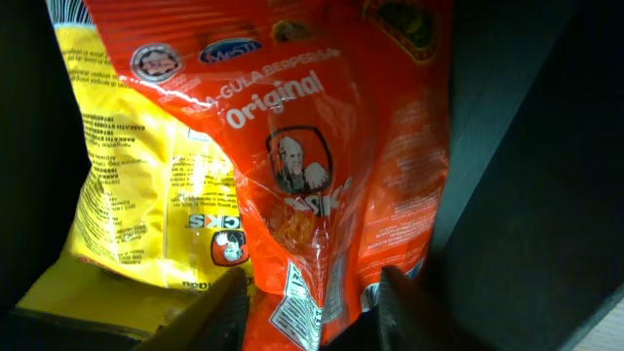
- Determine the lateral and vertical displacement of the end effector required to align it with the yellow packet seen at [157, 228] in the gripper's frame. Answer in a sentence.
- Jog 2.3 in to the left and 0.1 in up.
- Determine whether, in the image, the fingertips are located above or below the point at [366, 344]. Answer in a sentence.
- In the image, the fingertips are above the point at [366, 344].
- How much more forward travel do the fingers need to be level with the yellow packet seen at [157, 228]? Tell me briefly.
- About 1.1 in, forward only.
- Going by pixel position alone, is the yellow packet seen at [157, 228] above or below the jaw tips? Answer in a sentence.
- The yellow packet seen at [157, 228] appears above the jaw tips in the photo.
